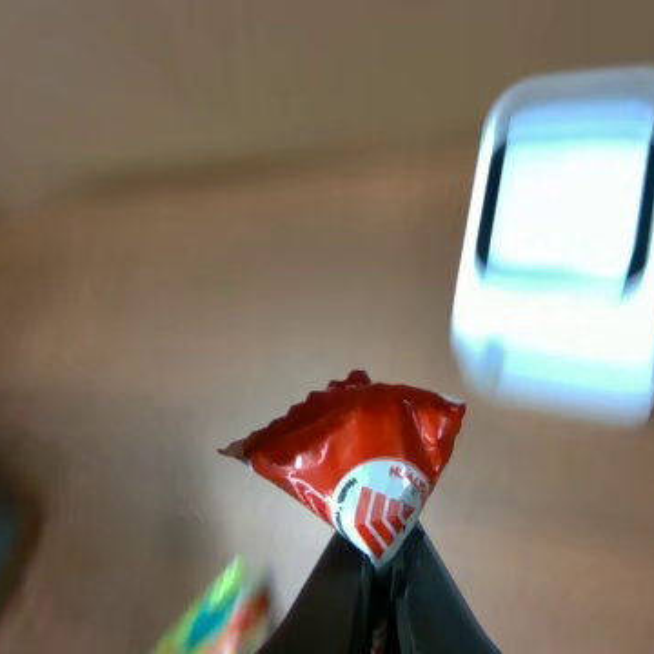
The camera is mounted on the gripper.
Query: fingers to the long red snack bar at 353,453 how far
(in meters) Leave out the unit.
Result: 0.024
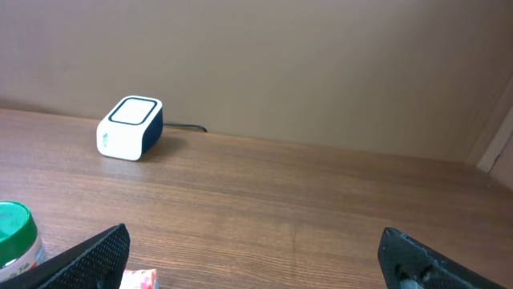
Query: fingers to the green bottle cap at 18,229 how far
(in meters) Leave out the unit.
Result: 0.230
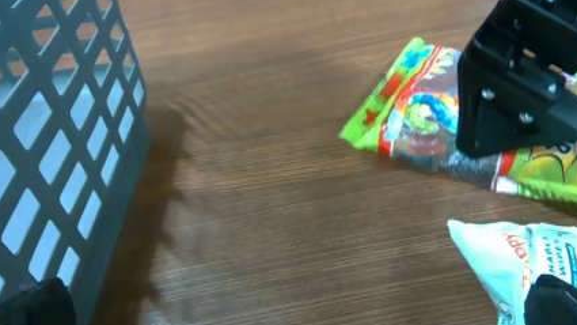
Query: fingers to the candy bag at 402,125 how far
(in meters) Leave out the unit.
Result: 0.219
